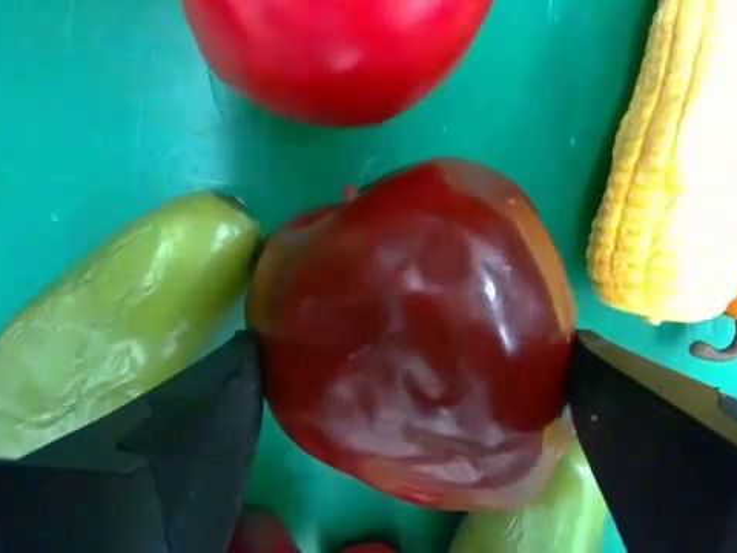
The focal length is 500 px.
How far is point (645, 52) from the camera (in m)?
0.14
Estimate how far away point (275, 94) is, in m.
0.09
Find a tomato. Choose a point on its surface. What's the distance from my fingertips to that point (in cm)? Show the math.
Where the fingertips would meet: at (429, 358), depth ≈ 10.9 cm
Tomato: at (337, 62), depth ≈ 8.2 cm
Ahead = object depth - fingertip depth = 8.2 - 10.9 = -2.7 cm
Right of the fingertips ≈ -1.8 cm
Down from the fingertips ≈ -5.4 cm
Total distance = √(ahead² + right² + down²) = √((-2.7)² + (-1.8)² + (-5.4)²) = 6.3 cm
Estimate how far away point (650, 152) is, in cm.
12.8
